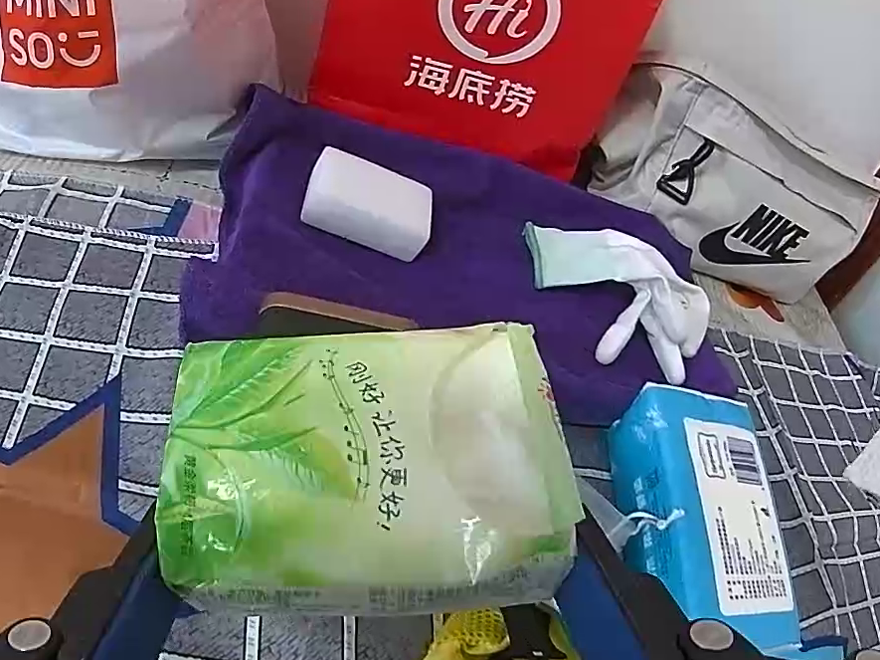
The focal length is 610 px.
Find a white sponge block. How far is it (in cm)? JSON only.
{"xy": [368, 201], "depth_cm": 38.1}
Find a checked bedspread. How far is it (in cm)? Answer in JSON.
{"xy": [2, 301], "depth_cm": 30.8}
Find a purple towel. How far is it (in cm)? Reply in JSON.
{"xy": [478, 271], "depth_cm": 42.3}
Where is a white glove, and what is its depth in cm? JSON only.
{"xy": [646, 301], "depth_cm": 39.8}
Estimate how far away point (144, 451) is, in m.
0.28
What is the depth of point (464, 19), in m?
0.37
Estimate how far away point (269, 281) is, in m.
0.32
